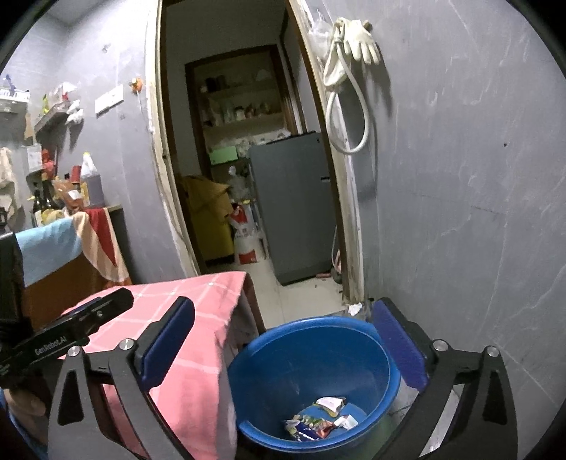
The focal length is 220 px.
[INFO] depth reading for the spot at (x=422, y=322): 62.1 cm
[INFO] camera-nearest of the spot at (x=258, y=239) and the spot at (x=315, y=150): the spot at (x=315, y=150)
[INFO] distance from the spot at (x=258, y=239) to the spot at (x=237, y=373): 151.1 cm
